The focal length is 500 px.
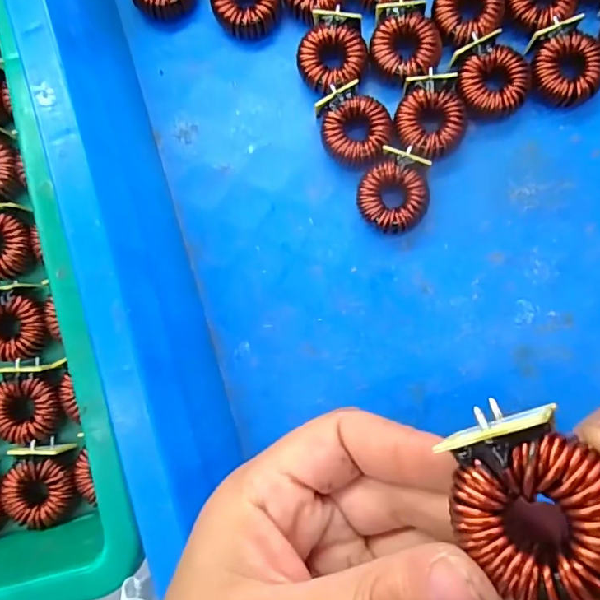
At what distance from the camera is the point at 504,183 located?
0.258 metres

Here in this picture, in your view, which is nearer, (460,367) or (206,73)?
(460,367)

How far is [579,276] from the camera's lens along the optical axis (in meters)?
0.248

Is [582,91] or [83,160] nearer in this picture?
[83,160]

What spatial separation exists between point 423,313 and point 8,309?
0.706ft

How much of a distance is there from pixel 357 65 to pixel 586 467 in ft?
0.737

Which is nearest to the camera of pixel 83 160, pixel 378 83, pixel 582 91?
pixel 83 160

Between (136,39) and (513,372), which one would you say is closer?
(513,372)

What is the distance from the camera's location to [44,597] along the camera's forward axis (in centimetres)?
19.5

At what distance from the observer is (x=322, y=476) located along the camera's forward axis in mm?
144

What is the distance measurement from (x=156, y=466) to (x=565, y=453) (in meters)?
0.132

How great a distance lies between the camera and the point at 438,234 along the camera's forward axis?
0.261 metres

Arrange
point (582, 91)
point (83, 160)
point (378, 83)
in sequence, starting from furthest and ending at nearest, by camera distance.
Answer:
1. point (378, 83)
2. point (582, 91)
3. point (83, 160)

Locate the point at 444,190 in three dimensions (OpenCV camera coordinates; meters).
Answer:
(0.078, -0.059, 0.263)

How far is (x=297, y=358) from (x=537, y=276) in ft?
0.433

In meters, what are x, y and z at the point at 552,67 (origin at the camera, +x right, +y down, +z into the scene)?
(0.129, -0.118, 0.244)

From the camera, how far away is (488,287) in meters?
0.255

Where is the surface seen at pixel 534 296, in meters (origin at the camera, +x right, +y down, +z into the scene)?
(0.122, -0.002, 0.251)

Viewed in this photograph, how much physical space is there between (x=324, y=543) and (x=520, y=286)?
17.0cm

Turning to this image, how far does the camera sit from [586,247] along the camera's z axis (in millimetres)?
249

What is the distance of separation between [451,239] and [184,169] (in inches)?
5.87

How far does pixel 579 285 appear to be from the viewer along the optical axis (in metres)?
0.248

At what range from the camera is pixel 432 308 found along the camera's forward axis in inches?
10.15
